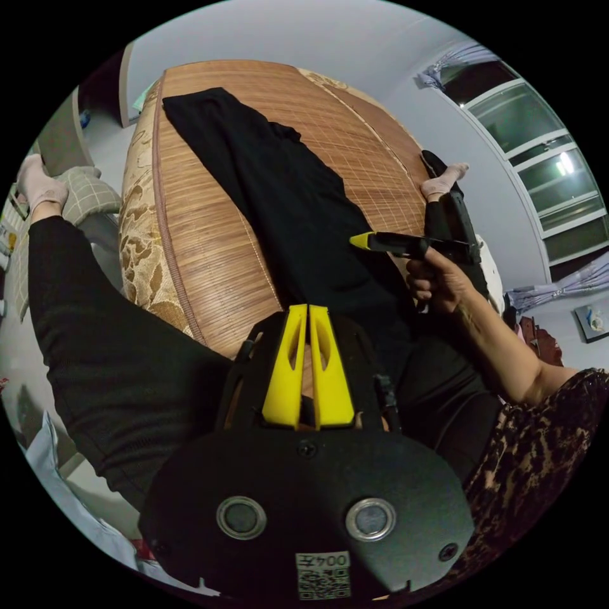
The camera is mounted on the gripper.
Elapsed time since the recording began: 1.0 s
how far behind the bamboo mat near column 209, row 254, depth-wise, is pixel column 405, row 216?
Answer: 27.6cm.
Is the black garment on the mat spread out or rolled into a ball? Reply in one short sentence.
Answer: The black garment is spread out lengthwise on the mat.
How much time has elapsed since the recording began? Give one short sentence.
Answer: 1.0 s has elapsed since the recording began.
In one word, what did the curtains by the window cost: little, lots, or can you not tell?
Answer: Unknown
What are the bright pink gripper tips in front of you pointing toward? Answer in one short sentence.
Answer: The gripper tips in front of you are yellow, not pink, and they point toward the black clothing.
